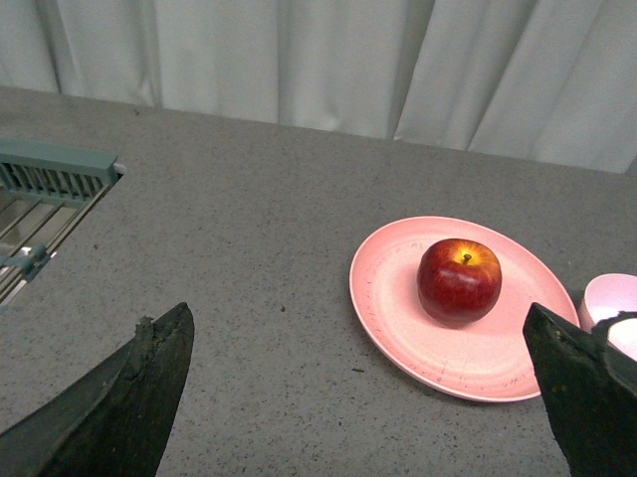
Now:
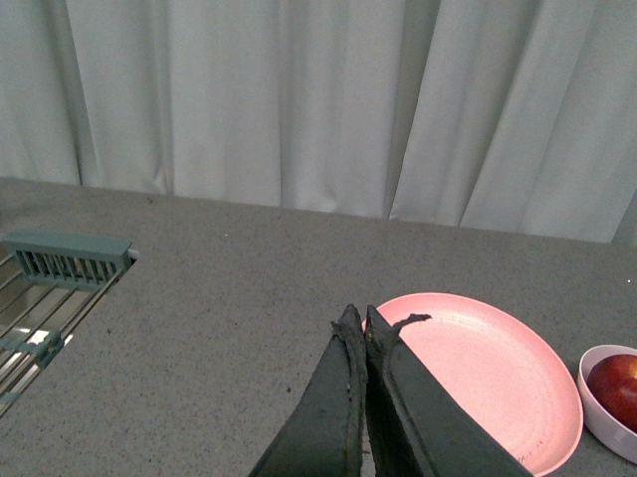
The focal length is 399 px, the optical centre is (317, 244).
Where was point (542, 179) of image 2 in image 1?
[562, 100]
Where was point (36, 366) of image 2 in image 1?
[24, 280]
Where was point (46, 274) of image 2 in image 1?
[28, 189]
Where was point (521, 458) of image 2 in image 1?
[513, 380]
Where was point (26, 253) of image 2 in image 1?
[4, 165]
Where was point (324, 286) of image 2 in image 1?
[323, 207]
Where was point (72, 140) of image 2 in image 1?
[45, 40]
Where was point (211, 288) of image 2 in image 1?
[203, 206]
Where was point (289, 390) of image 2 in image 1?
[283, 309]
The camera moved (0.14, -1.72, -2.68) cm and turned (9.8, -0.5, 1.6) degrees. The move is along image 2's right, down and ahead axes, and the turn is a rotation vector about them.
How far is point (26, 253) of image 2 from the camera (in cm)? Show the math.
In image 1: (4, 165)
Lens distortion: small
With the camera's turn undone = (4, 165) rotated by (-9.8, 0.5, -1.6) degrees = (14, 243)
Disparity in x = 14 - 26 = -12 px
Pixels from centre = 14 - 317 = -303 px
Depth = (focal length × move right - pixels from centre × move ahead) / disparity = (399 × 0.14 - (-303) × (-2.68)) / (-12) = (55.86 - 812.04) / (-12) = -756.18 / (-12) = 63.0 cm
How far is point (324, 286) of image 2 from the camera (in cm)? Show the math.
In image 1: (323, 207)
Lens distortion: small
With the camera's turn undone = (323, 207) rotated by (-9.8, 0.5, -1.6) degrees = (326, 275)
Disparity in y = 275 - 286 = -11 px
Pixels from centre = 275 - 244 = 31 px
Depth = (focal length × move down - pixels from centre × move ahead) / disparity = (399 × (-1.72) - 31 × (-2.68)) / (-11) = (-686.28 - (-83.08)) / (-11) = -603.2 / (-11) = 54.8 cm
